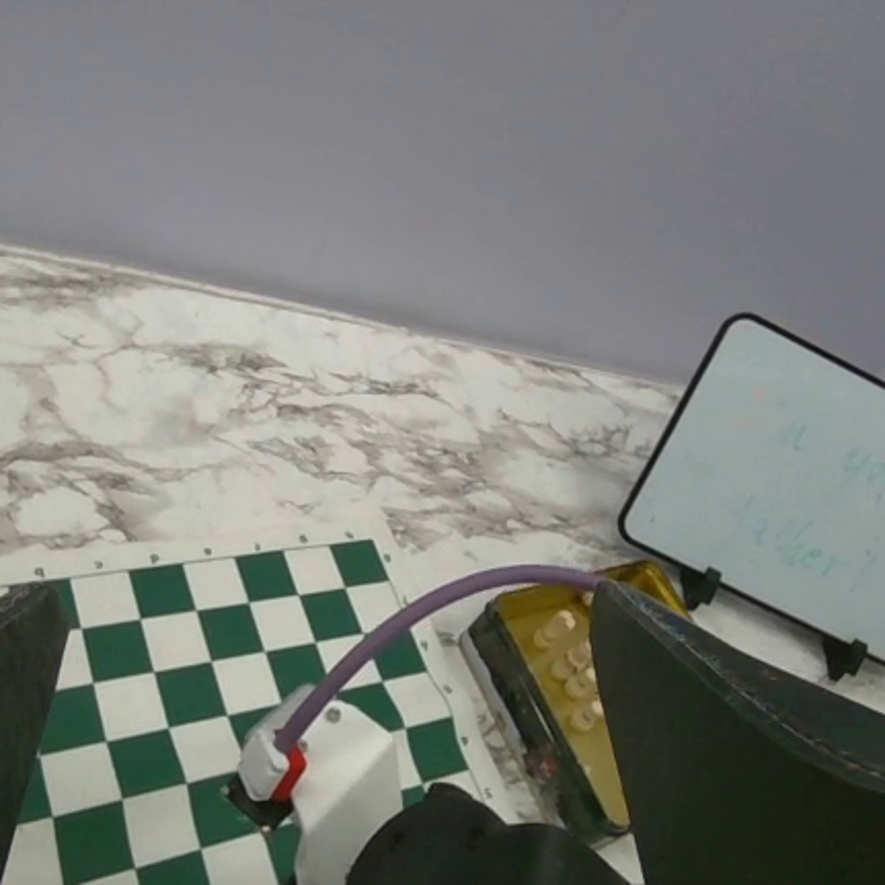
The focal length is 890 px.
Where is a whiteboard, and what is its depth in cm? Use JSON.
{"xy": [822, 489], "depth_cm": 74.1}
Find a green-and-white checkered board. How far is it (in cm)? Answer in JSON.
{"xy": [216, 623], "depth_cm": 58.1}
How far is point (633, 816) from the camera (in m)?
0.127
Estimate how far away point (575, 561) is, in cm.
74.2
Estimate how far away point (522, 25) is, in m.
0.645
